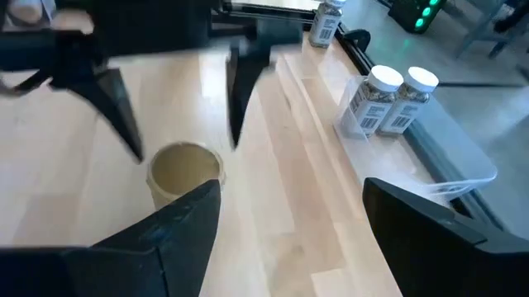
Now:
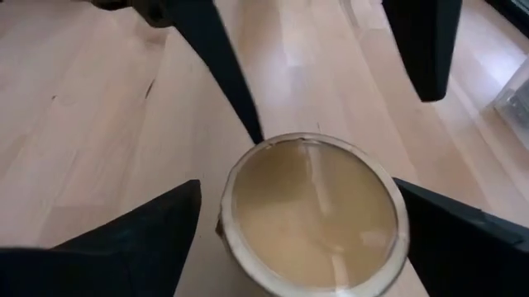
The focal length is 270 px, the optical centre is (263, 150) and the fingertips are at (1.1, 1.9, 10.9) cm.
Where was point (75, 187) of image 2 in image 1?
[46, 183]
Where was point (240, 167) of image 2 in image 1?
[154, 159]
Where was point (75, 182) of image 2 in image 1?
[45, 180]
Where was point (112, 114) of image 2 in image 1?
[69, 132]
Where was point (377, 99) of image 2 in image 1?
[261, 119]
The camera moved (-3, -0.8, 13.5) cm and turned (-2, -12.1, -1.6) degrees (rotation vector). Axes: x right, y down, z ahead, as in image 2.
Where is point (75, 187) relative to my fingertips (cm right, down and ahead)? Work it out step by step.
Same point in image 1: (46, 183)
Lens distortion: small
With the camera's turn undone = (46, 183) rotated by (2, 12.1, 1.6) degrees = (127, 165)
Parallax in x = 127 - 75 = 52 px
Pixels from centre = 127 - 263 = -136 px
Depth = (focal length * move right - pixels from centre * move ahead) / parallax = (270 * (-3) - (-136) * 13.5) / 52 = (-810 - (-1836)) / 52 = 1026 / 52 = 19.7 cm
Right of the camera = (x - centre x) * depth / focal length = (75 - 263) * 19.7 / 270 = -13.7 cm
Down from the camera = (y - centre y) * depth / focal length = (187 - 150) * 19.7 / 270 = 2.7 cm
From the fingertips = (right, down, depth) - fingertips = (-13.7, 2.7, 19.7) - (1.1, 1.9, 10.9) = (-14.8, 0.8, 8.8) cm
Between the fingers? no
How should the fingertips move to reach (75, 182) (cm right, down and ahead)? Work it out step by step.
Same point in image 1: (45, 180)
Lens distortion: small
With the camera's turn undone = (45, 180) rotated by (2, 12.1, 1.6) degrees = (126, 163)
Parallax in x = 126 - 75 = 51 px
Pixels from centre = 126 - 263 = -137 px
Depth = (focal length * move right - pixels from centre * move ahead) / parallax = (270 * (-3) - (-137) * 13.5) / 51 = (-810 - (-1849.5)) / 51 = 1039.5 / 51 = 20.4 cm
Right of the camera ≈ -14.4 cm
Down from the camera ≈ 2.5 cm
From the fingertips = (right, down, depth) - fingertips = (-14.4, 2.5, 20.4) - (1.1, 1.9, 10.9) = (-15.5, 0.6, 9.5) cm
Between the fingers? no
